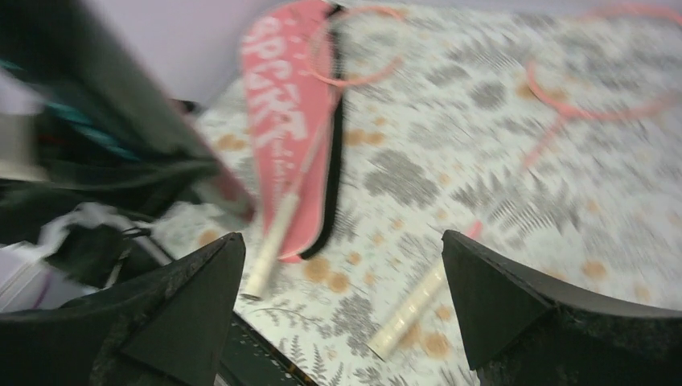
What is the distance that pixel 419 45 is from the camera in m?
0.68

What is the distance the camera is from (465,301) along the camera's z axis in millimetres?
122

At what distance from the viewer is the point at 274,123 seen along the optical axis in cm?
65.7

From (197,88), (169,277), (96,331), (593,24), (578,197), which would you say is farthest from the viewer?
(197,88)

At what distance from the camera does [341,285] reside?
47.2cm

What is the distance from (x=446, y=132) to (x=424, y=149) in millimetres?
47

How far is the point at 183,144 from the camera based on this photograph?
1.006ft

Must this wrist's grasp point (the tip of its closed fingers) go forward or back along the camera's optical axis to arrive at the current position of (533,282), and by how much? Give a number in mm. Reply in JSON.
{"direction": "back", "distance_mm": 61}

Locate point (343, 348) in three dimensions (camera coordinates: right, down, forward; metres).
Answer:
(-0.002, 0.187, 0.429)

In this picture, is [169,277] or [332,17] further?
[332,17]

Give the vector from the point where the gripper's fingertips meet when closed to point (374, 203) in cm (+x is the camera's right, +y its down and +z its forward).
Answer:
(4.6, -0.8, 37.2)

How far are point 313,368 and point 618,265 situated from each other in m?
0.37

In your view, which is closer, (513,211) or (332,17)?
(513,211)

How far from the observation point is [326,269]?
491 millimetres

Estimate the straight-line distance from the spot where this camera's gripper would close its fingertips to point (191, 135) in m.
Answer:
0.23

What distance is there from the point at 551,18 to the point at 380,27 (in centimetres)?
32.1

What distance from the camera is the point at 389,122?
0.59 m

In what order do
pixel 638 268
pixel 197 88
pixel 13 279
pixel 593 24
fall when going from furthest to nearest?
pixel 197 88, pixel 13 279, pixel 593 24, pixel 638 268

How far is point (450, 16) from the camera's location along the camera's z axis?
27.20 inches

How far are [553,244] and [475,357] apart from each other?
1.203 feet

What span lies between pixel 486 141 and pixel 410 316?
283 millimetres

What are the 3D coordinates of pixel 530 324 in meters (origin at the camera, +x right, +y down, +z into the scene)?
(0.042, 0.029, 0.078)

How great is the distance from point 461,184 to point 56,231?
560 millimetres

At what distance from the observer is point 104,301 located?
0.08 meters

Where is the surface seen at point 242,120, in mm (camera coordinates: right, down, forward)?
(-213, -161, 727)

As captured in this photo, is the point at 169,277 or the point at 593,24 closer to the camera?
the point at 169,277

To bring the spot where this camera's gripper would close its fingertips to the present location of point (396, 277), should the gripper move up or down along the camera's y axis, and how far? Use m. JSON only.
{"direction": "down", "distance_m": 0.086}
